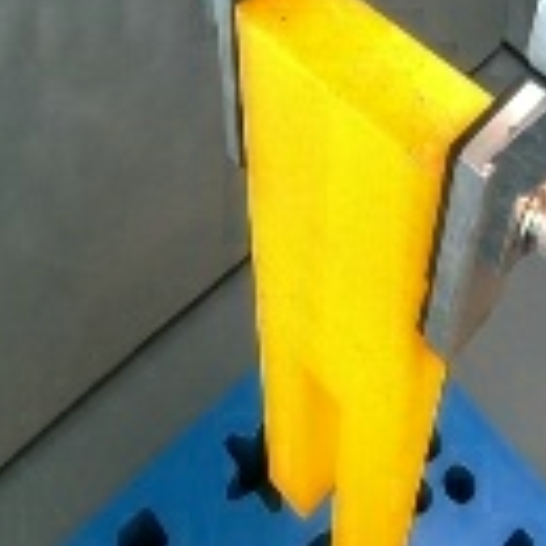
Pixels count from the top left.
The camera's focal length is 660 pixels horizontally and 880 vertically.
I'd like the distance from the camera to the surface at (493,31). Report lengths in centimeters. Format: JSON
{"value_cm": 62.9}

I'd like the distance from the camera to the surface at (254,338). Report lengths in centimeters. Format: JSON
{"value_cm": 46.8}

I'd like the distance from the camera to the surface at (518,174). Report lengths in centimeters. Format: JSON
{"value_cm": 10.6}

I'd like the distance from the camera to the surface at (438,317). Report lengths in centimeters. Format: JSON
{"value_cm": 12.6}

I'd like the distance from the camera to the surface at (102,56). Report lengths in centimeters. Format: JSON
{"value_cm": 43.8}

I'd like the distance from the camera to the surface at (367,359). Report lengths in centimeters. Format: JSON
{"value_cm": 15.4}

